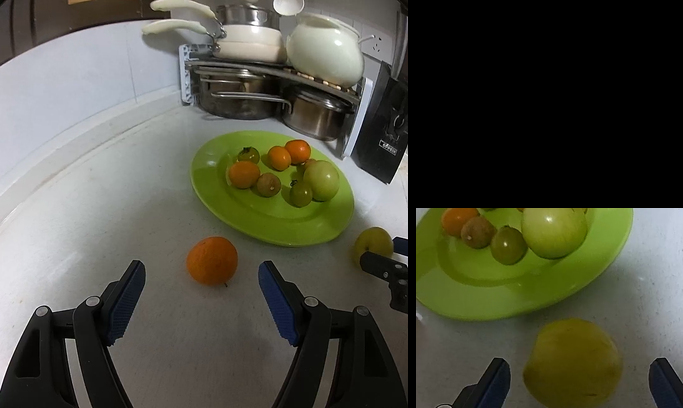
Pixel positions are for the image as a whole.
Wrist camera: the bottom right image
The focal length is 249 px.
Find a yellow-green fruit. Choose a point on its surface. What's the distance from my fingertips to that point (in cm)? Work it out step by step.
Where the fingertips would meet: pixel (581, 361), depth: about 12.9 cm
Yellow-green fruit: pixel (572, 365), depth: about 10.6 cm
Ahead = object depth - fingertip depth = 10.6 - 12.9 = -2.3 cm
Right of the fingertips: about -0.4 cm
Down from the fingertips: about -0.5 cm
Distance = sqrt(ahead^2 + right^2 + down^2) = sqrt((-2.3)^2 + (-0.4)^2 + (-0.5)^2) = 2.4 cm
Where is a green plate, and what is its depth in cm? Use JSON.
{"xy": [600, 259], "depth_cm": 17.0}
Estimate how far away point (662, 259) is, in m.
0.19
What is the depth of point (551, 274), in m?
0.17
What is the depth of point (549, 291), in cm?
16.0
